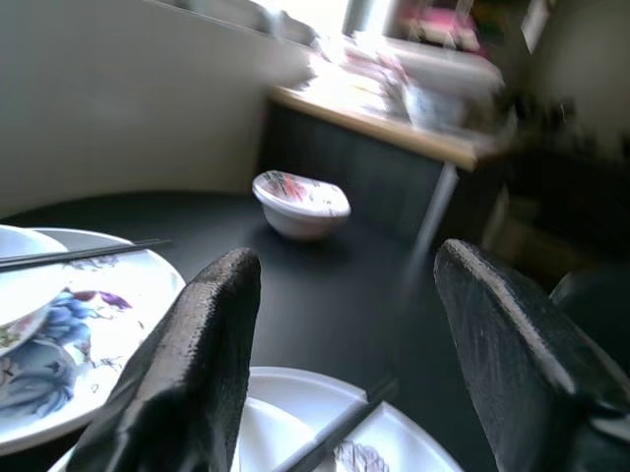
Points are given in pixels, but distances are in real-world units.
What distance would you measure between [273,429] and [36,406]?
0.140 meters

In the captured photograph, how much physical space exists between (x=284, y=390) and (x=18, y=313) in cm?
17.8

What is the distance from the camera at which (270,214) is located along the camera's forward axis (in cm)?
54.6

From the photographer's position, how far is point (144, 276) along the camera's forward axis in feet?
1.142

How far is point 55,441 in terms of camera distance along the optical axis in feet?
0.735

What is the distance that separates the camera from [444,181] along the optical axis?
637mm

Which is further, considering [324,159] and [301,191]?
[324,159]

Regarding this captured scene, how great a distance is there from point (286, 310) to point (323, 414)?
15.3 centimetres

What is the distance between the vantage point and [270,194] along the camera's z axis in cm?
56.7

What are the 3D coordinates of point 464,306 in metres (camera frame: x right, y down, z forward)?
(0.032, 0.016, 0.087)

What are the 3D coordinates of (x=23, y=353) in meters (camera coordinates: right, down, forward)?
(-0.192, 0.080, 0.263)

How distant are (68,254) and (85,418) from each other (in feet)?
0.390

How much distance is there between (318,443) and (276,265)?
0.916 ft

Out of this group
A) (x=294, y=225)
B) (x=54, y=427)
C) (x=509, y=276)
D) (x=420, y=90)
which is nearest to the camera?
(x=509, y=276)

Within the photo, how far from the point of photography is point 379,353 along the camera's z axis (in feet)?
1.181

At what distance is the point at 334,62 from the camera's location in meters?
0.833

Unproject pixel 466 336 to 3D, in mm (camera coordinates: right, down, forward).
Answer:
(32, 22, 85)

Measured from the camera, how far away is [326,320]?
1.286 ft

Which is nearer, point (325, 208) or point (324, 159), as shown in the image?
point (325, 208)

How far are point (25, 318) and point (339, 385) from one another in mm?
199

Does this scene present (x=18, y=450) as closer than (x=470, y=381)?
No

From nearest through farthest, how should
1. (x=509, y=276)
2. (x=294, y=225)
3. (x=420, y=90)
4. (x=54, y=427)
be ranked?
(x=509, y=276)
(x=54, y=427)
(x=294, y=225)
(x=420, y=90)

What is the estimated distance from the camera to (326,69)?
843mm
